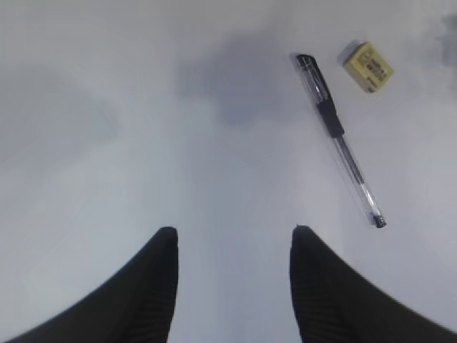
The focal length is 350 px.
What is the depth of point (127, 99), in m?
0.24
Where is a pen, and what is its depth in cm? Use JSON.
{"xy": [340, 139], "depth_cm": 27.4}
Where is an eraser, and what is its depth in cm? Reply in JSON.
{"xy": [368, 66], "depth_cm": 26.4}
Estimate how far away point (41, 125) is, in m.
0.23
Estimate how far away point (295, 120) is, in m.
0.27
